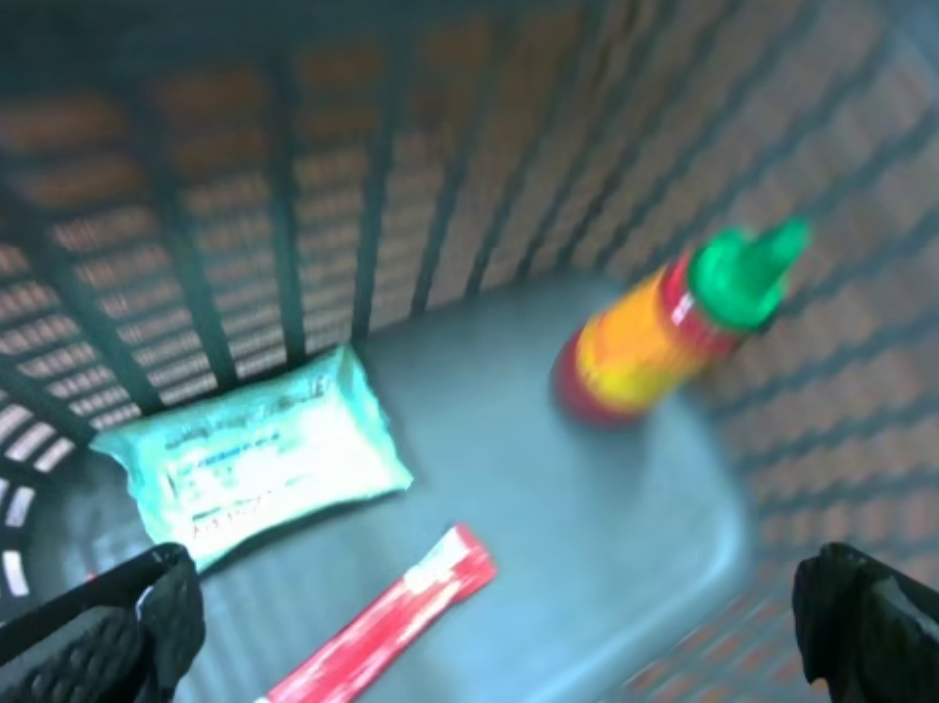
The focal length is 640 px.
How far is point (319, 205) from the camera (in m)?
0.233
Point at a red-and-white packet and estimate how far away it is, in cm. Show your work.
Position in the image: (452, 574)
Endpoints: (362, 614), (398, 655)
Size in pixels = sqrt((398 - 362)^2 + (655 - 614)^2) = 55 px
Real size: about 2.6 cm
Distance from the camera = focal length * real size / size in pixels = 640 * 2.6 / 55 = 30.3 cm
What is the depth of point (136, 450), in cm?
28.9
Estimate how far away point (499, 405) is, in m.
0.379
